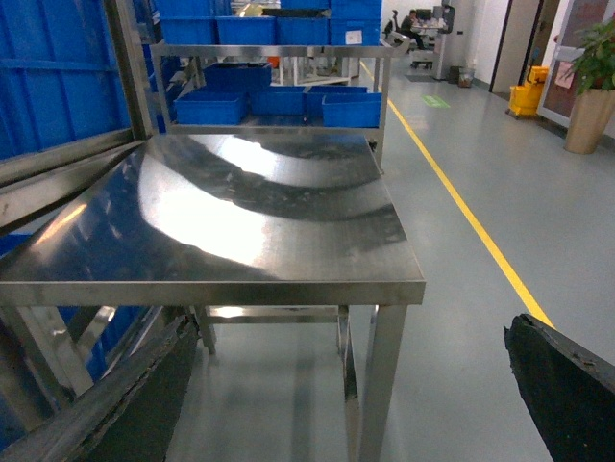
**Question:** Tell me the distance from the camera to the point at (395, 256).
**Answer:** Estimated at 50.5 cm.

**Question:** Which is nearer to us in this shot, the point at (101, 116) or the point at (339, 335)?
**Answer:** Should be the point at (101, 116).

**Question:** the depth at the point at (40, 151)?
**Answer:** The camera is 66.1 cm from the point at (40, 151).

**Question:** I want to know how far the point at (287, 432) is from the point at (40, 151).
**Answer:** roughly 94.7 cm

**Question:** depth check: the point at (120, 48) vs the point at (287, 432), which is farther
**Answer:** The point at (287, 432) is deeper.

**Question:** From the camera, how far is the point at (51, 103)?
**Answer:** Its depth is about 73.8 cm.

**Question:** Could you work out the distance between the point at (51, 103) and the point at (339, 335)?
**Answer:** About 94.7 cm apart.

